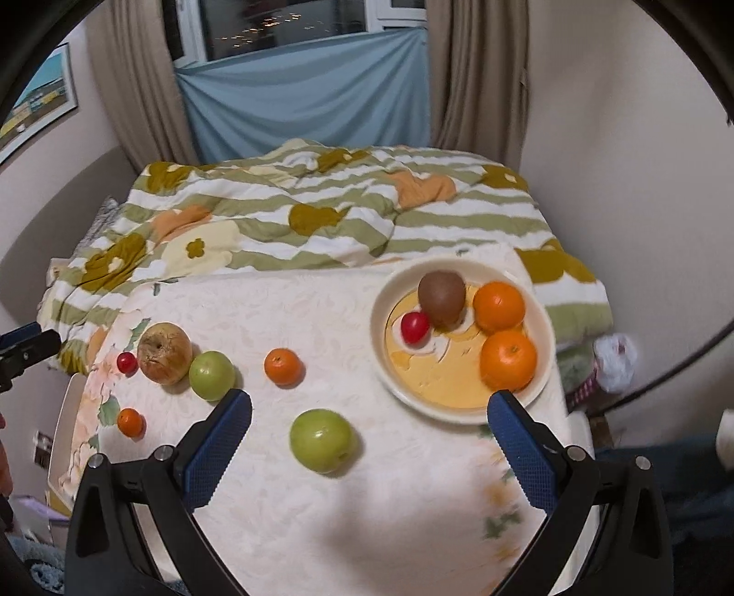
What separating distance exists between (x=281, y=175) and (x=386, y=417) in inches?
38.78

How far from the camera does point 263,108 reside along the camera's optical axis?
111.5 cm

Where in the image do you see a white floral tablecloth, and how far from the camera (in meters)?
[321,527], 0.188 meters

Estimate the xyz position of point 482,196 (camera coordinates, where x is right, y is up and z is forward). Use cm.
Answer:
(36.8, 37.5, 79.4)

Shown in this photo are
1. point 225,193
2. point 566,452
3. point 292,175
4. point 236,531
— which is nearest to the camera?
point 566,452

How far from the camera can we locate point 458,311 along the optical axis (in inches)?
11.09

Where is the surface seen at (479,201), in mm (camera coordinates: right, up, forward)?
(346, 352, 779)

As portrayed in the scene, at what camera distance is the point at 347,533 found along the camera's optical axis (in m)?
0.184

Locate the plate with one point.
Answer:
[381,322]

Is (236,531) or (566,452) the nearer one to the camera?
(566,452)

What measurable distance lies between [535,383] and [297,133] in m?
1.545

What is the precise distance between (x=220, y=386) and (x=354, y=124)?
4.735ft

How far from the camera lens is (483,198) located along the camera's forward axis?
786 millimetres

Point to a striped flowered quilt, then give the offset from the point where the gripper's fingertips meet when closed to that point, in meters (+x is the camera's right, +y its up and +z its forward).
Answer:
[321, 221], offset (-0.124, 0.282, 0.582)

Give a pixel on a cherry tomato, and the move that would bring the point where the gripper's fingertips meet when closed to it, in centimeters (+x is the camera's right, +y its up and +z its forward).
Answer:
[414, 327], offset (4.5, 2.4, 14.6)

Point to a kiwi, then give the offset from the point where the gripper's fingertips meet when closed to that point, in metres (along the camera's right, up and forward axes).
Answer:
(442, 294), offset (0.075, 0.057, 0.152)

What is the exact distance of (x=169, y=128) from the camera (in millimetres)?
945

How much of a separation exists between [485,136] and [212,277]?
4.469ft

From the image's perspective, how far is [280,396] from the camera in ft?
0.879

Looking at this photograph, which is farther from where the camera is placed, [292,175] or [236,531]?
[292,175]

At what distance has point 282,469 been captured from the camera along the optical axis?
0.221 m

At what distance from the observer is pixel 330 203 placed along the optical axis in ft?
2.714
